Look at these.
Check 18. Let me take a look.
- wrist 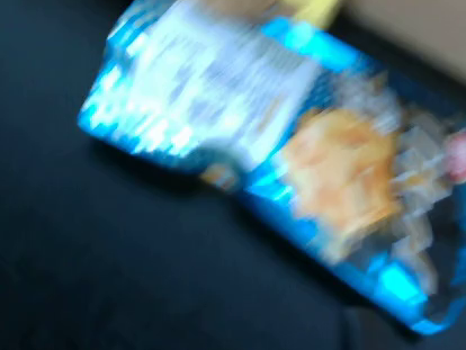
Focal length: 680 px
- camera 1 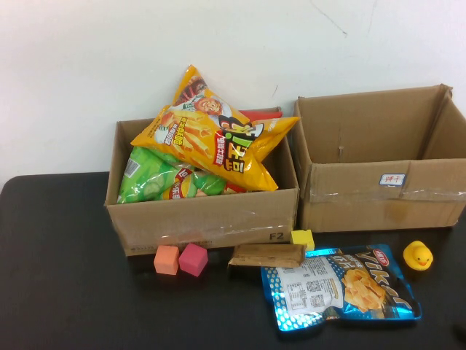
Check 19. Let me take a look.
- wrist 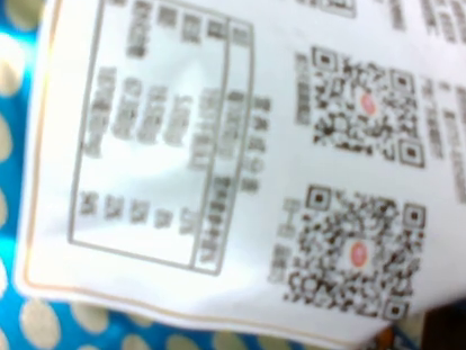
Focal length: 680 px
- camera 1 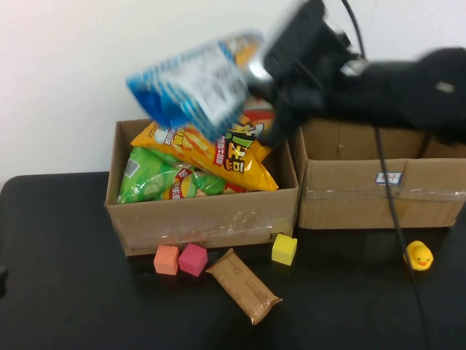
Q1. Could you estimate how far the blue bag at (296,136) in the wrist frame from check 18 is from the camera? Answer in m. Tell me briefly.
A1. Around 0.366 meters.

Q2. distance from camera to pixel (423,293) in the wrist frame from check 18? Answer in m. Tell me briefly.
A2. Depth: 0.359 meters.

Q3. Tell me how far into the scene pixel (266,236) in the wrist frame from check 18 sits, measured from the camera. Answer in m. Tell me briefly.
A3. Somewhere near 0.384 meters.

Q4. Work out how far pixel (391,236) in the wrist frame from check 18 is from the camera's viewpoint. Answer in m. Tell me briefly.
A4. About 0.365 meters from the camera.

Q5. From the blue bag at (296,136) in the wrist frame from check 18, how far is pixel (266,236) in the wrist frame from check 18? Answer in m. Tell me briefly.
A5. ~0.060 meters

